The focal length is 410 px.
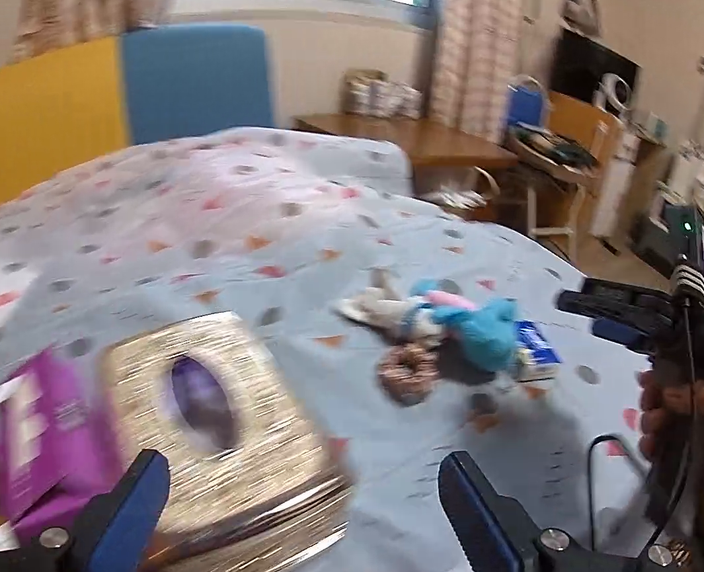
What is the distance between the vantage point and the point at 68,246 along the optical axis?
55.2cm

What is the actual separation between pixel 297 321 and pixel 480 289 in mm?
260

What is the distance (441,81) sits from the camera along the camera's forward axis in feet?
4.494

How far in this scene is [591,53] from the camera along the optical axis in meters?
1.755

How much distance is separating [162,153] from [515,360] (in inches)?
28.83

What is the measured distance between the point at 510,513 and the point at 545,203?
2.151 meters

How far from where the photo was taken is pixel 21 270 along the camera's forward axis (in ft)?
1.471

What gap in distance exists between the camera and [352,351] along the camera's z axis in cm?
41.1

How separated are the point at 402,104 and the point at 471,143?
334 mm

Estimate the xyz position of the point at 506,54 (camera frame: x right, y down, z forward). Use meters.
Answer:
(0.626, -0.926, 1.339)

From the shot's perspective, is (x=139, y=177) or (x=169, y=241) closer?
(x=169, y=241)

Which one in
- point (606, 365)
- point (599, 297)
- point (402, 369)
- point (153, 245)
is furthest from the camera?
point (153, 245)

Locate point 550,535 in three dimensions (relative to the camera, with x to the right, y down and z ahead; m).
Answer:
(0.045, 0.051, 0.068)

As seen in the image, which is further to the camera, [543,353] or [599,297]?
[543,353]

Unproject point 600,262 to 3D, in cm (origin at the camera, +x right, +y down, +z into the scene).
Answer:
(135.2, -17.3, 191.1)

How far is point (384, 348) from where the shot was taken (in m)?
0.422

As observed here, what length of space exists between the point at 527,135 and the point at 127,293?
1666mm

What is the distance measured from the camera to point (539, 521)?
264 millimetres

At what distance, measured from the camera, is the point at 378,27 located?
128.0 cm

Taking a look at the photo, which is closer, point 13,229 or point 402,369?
point 402,369

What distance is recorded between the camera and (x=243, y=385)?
230mm

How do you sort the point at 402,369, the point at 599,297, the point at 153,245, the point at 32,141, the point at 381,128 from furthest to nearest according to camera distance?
1. the point at 381,128
2. the point at 32,141
3. the point at 153,245
4. the point at 402,369
5. the point at 599,297

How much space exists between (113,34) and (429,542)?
3.943 feet
